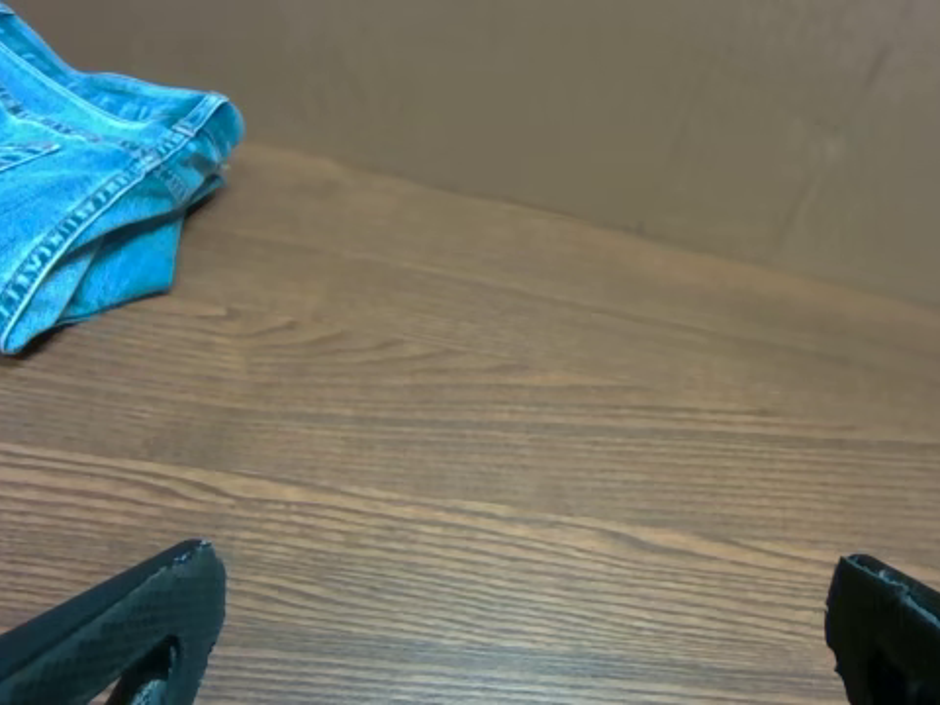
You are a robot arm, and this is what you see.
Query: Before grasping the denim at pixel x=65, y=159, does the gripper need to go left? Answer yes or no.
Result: yes
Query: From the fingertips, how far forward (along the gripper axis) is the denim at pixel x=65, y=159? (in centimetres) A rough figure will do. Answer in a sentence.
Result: Projected onto the approach axis, the distance from the fingertips to the denim at pixel x=65, y=159 comes to 28 cm.
